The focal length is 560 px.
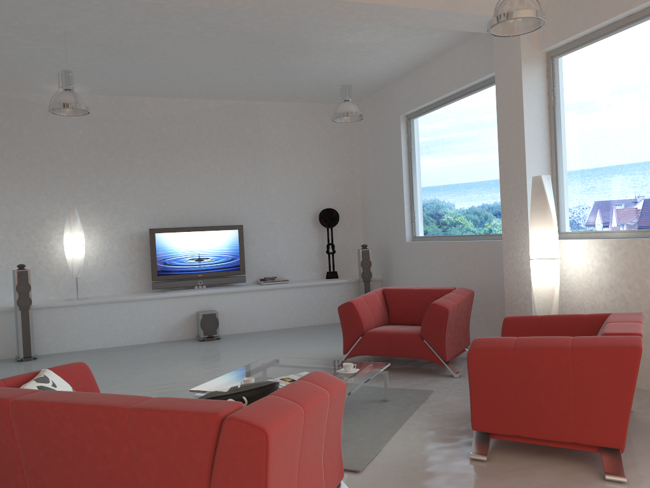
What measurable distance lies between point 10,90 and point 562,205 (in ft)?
23.1

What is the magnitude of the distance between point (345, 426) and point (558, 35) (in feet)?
12.9

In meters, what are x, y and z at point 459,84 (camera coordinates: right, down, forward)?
(1.59, -1.88, 6.62)

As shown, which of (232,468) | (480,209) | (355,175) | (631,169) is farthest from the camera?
(355,175)

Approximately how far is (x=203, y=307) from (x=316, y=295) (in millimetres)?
1693

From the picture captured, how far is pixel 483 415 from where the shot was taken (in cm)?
335

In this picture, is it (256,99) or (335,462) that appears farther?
(256,99)

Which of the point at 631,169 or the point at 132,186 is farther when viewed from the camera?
the point at 132,186

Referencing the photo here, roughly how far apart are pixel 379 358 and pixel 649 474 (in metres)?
3.27

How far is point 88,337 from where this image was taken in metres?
7.43

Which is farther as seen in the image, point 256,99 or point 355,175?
point 355,175

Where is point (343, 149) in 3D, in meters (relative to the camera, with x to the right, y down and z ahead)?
(0.30, -1.57, 9.33)

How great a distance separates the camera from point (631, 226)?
184 inches

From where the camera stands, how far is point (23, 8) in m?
5.01

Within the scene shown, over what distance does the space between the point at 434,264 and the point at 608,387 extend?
4.39m

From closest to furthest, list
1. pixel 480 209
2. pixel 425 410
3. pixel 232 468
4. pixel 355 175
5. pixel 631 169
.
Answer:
pixel 232 468 → pixel 425 410 → pixel 631 169 → pixel 480 209 → pixel 355 175

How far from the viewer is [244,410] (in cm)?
206

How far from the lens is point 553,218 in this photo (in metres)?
4.86

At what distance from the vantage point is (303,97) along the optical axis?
873 centimetres

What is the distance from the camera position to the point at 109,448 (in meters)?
2.20

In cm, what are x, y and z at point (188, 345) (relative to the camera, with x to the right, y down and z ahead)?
(-179, 133, 738)

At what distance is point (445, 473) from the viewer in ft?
10.2

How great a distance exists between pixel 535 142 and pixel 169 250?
518 cm
